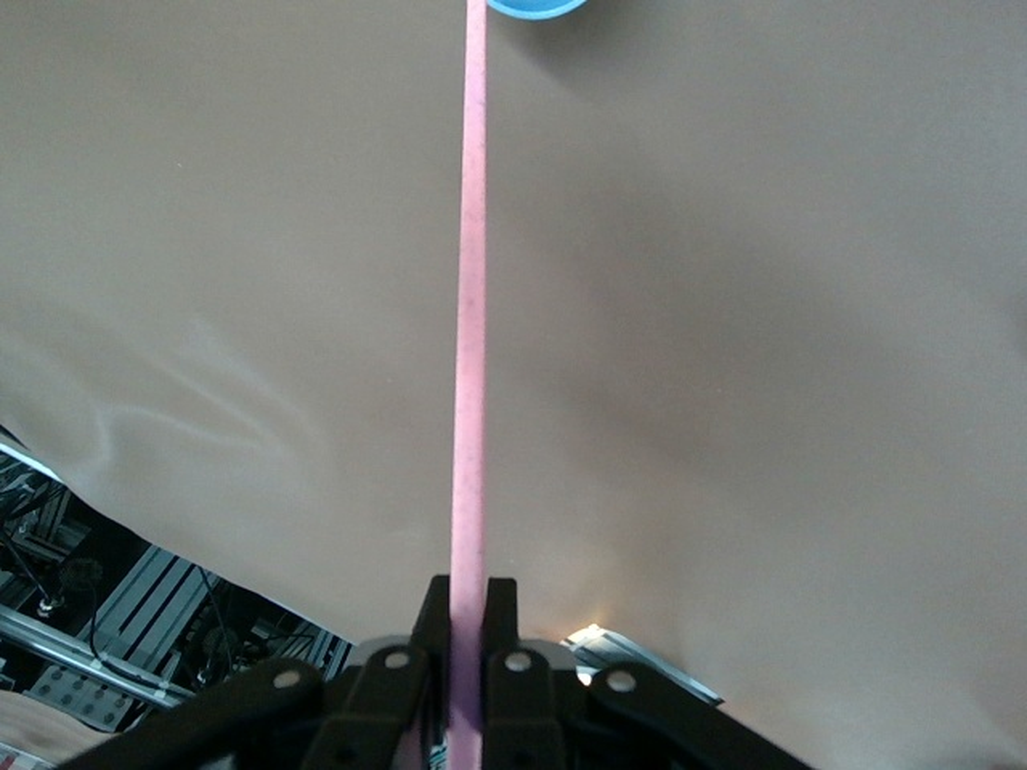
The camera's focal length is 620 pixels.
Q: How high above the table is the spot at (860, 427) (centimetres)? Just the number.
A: 0.0
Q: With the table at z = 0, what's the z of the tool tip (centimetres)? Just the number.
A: 31.1
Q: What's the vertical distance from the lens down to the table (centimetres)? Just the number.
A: 40.8
